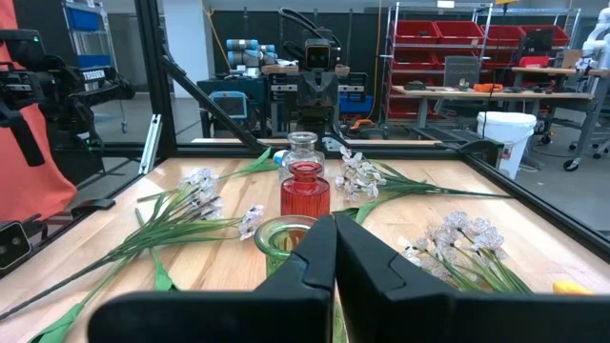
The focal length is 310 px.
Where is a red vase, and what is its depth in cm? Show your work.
Location: (306, 189)
Opposite edges: (281, 189), (329, 189)
Apparent span = 329 - 281 = 48 px
Physical span ≈ 4.8 cm
Distance from the camera = focal length · physical span / apparent span = 310 · 4.8 / 48 = 31.0 cm
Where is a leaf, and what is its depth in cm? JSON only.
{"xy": [62, 324], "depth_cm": 27.4}
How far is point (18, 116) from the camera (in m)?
0.560
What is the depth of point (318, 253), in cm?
7.4
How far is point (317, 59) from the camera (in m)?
0.575
